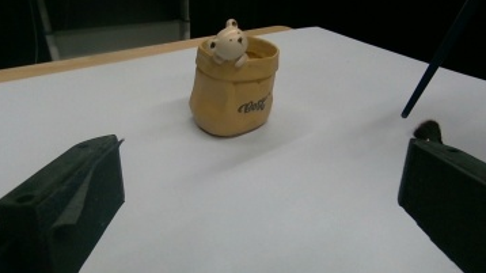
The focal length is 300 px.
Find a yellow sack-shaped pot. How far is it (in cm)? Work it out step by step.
Position in the image: (231, 95)
Endpoints: (194, 79), (272, 91)
Span in the image = √((272 − 194)² + (91 − 79)²) = 79 px
True span ≈ 7.5 cm
Depth = focal length × true span / span in the image = 300 × 7.5 / 79 = 28.5 cm
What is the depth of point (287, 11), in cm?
150.9
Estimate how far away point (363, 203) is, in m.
0.23
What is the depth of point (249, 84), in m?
0.26
